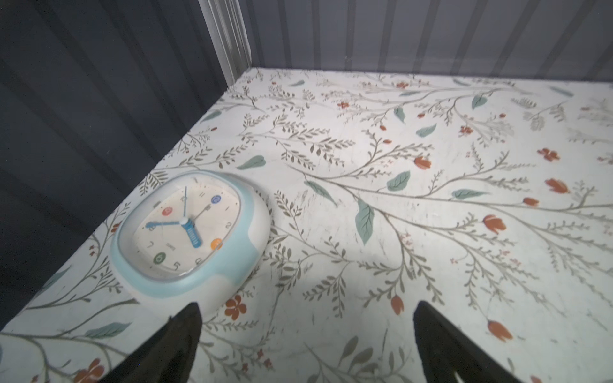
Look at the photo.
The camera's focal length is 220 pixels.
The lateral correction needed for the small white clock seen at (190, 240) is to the left.
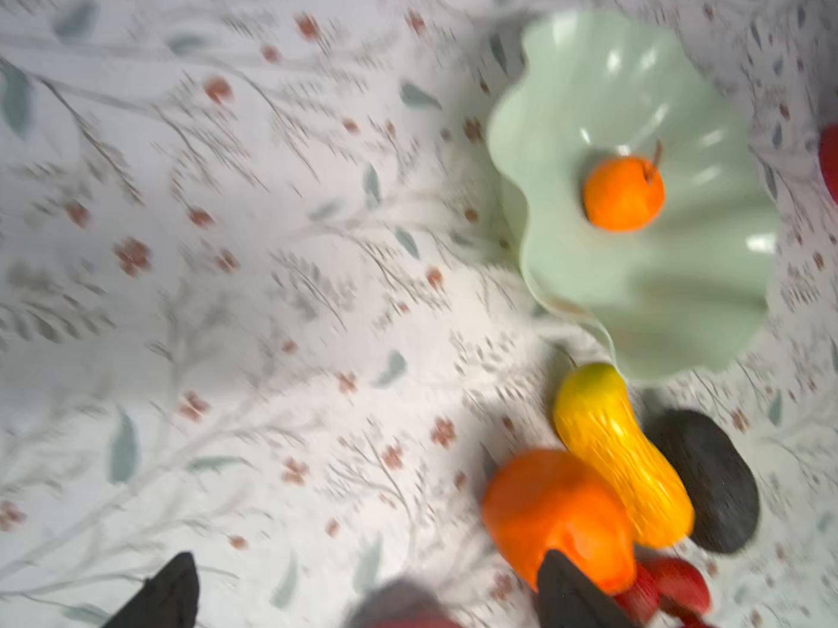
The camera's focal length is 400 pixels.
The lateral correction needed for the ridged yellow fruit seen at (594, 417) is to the right.
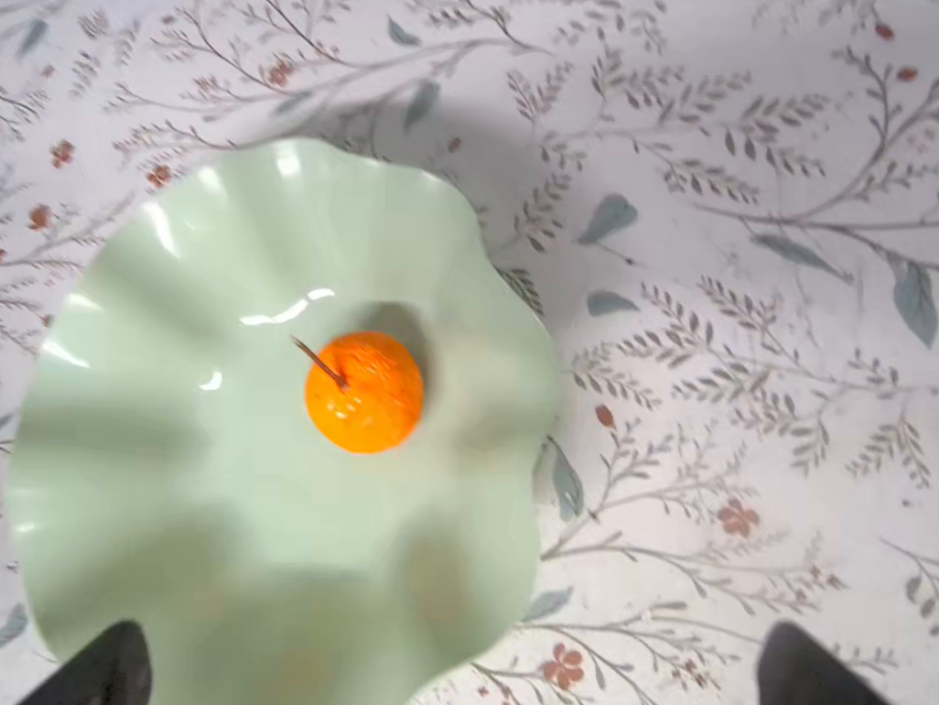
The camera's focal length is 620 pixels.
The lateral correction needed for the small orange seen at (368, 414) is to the left.
